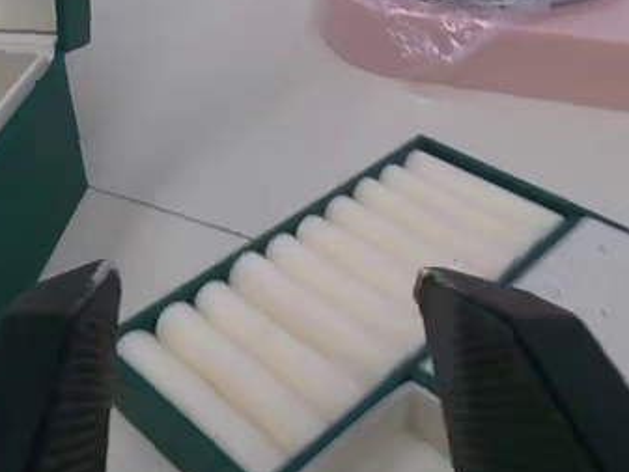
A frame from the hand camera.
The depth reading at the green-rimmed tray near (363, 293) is 8.7 inches.
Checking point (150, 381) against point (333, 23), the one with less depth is point (150, 381).
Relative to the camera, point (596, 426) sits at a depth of 2.6 inches.
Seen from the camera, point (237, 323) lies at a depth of 8.2 inches.
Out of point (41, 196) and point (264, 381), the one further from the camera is point (41, 196).
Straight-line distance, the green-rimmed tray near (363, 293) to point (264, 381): 1.7 inches.
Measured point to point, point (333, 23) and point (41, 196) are 8.1 inches apart.
